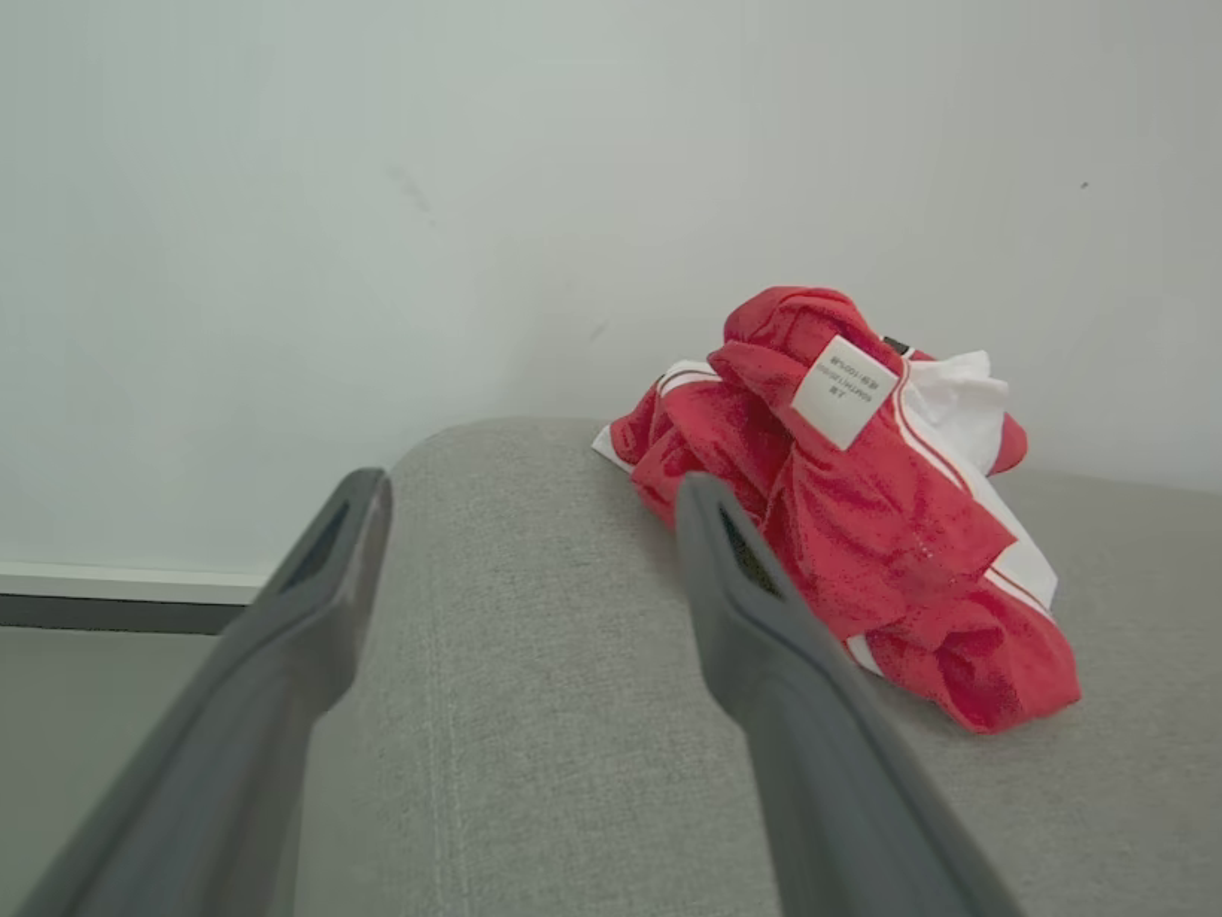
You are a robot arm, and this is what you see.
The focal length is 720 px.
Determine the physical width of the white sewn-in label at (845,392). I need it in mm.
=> roughly 27 mm
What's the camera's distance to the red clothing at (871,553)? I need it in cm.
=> roughly 24.5 cm
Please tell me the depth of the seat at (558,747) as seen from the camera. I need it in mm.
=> roughly 252 mm
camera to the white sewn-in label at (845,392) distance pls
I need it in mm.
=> roughly 247 mm
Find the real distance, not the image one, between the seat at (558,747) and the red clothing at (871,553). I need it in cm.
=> roughly 12.7 cm
